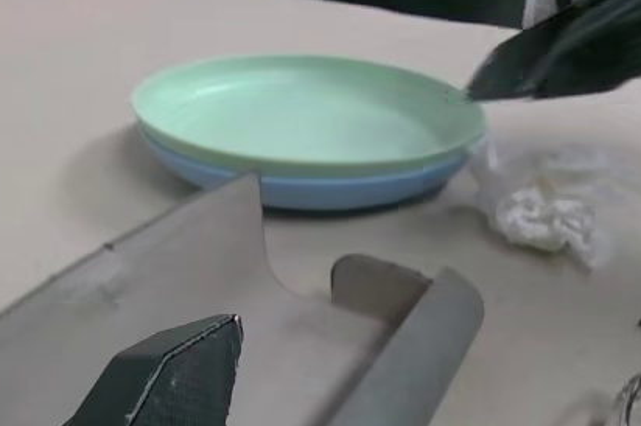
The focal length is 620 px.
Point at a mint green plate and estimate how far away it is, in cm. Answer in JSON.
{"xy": [414, 123], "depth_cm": 37.8}
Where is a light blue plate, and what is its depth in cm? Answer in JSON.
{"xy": [299, 193], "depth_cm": 27.8}
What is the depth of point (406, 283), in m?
0.214
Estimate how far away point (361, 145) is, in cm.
35.7
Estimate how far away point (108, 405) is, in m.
0.068
